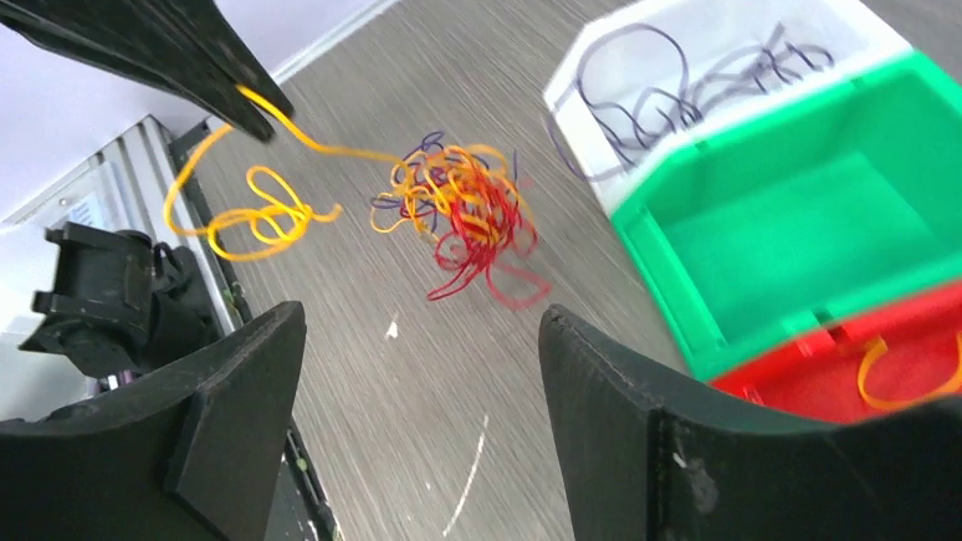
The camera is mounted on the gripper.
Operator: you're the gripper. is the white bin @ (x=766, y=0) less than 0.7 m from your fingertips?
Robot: Yes
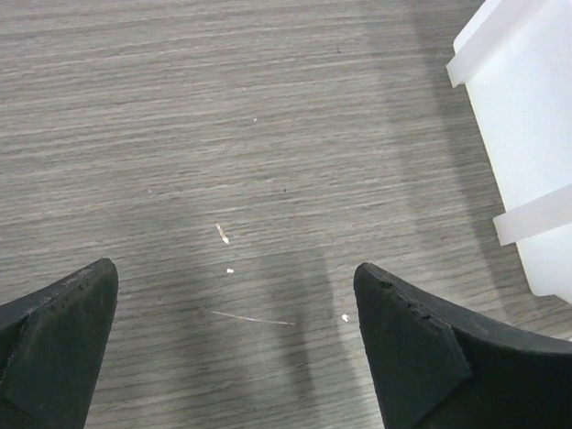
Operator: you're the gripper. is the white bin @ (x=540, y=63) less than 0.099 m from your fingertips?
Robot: No
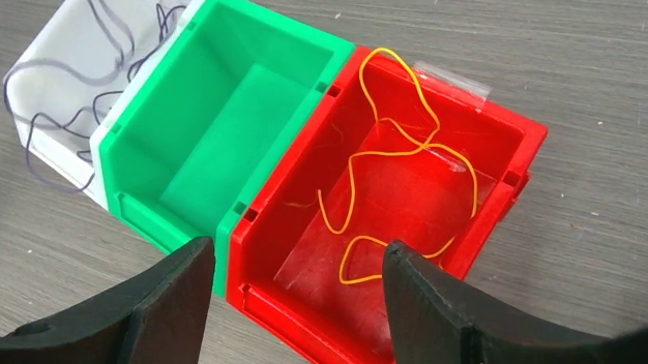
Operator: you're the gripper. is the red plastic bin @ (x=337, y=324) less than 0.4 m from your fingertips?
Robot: Yes
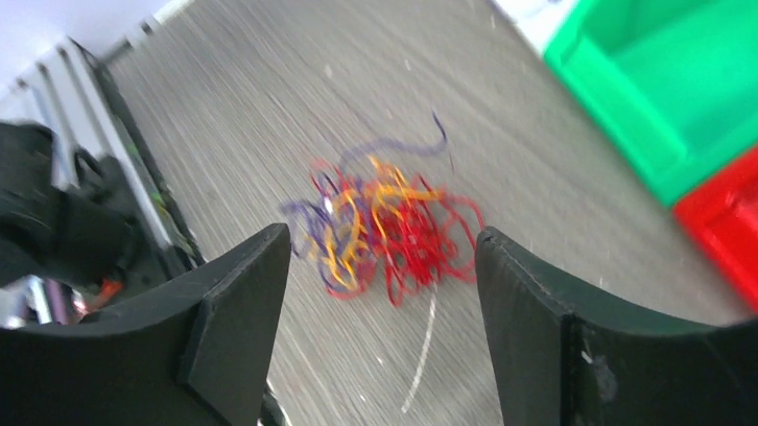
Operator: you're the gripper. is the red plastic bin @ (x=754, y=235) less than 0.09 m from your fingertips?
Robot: No
